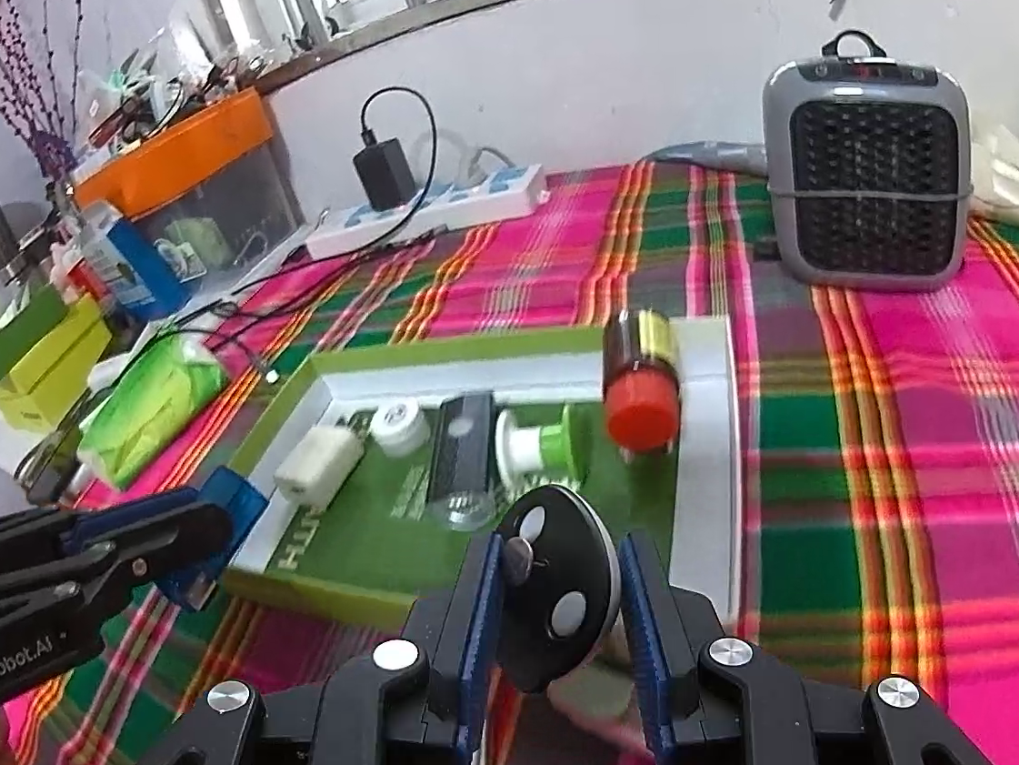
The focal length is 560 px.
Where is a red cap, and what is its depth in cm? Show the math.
Position in the image: (642, 400)
Opposite edges: (637, 369), (647, 451)
Apparent size = √((647 − 637)² + (451 − 369)²) = 83 px
Physical size ≈ 3.2 cm
Depth = focal length × physical size ÷ apparent size = 560 × 3.2 ÷ 83 = 21.6 cm
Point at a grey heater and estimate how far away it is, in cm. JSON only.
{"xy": [864, 137], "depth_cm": 22.4}
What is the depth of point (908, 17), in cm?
34.5
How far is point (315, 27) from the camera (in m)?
0.52
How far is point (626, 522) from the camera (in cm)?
21.4
